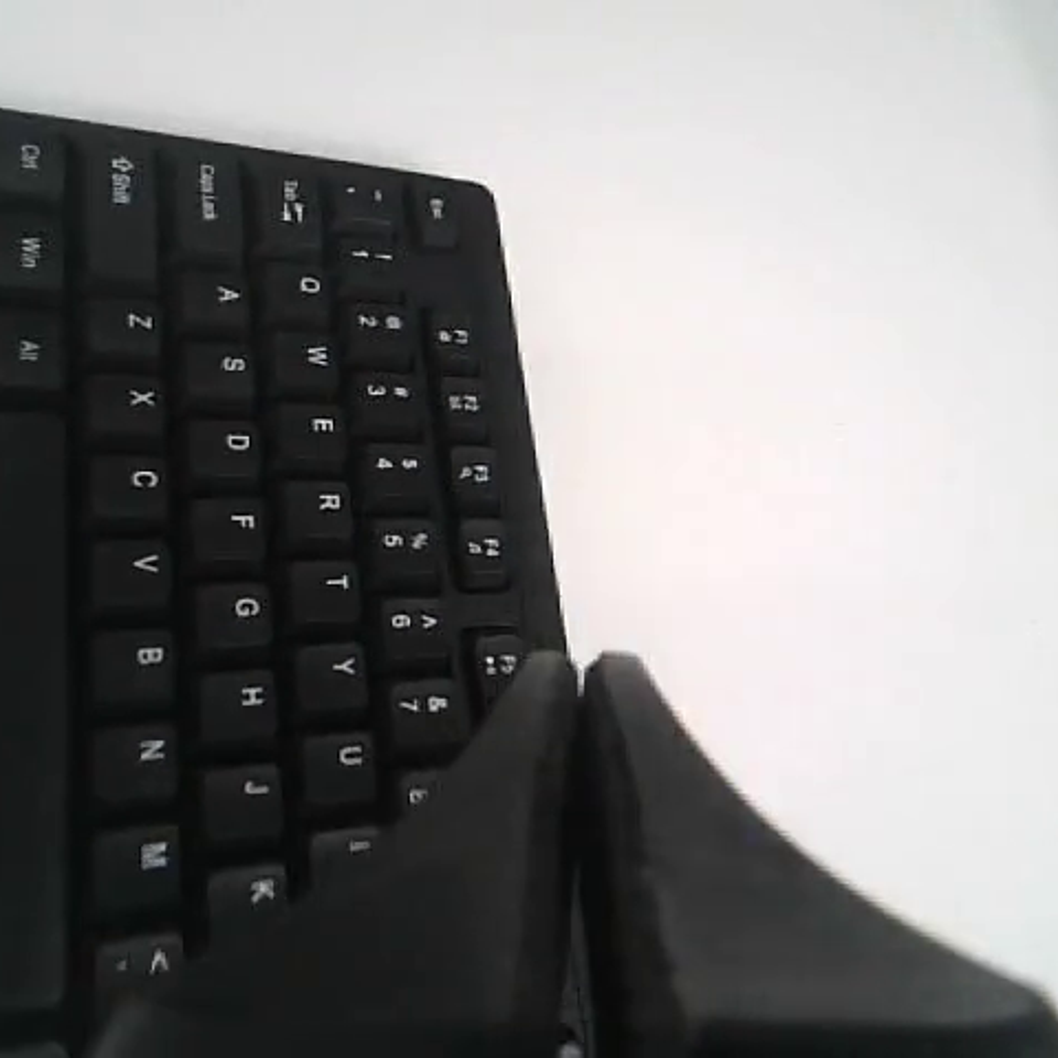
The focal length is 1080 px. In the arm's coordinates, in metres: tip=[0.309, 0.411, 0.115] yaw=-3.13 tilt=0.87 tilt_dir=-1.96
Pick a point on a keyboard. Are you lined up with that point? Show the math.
Keyboard: at (192, 441)
Spot straight below the gripper: (324, 865)
Error right in the image ≈ -0.036 m
Error up in the image ≈ 0.081 m
Image right, in the arm's axes = (cos(yaw), sin(yaw)) = (cos(-3.13), sin(-3.13)) = (-1.000, -0.012)
Image up, in the arm's axes = (-sin(yaw), cos(yaw)) = (0.012, -1.000)
Move = error right × image right + error up × image up = -0.036 × (-1.000, -0.012) + 0.081 × (0.012, -1.000) = (0.037, -0.081) m
New position = tip + move = (0.309, 0.411) + (0.037, -0.081) = (0.346, 0.330) m
Length of the move = √(0.037² + (-0.081)²) = 0.089 m
Lined up (within 0.02 m)? 0.089 ≥ 0.02, so no
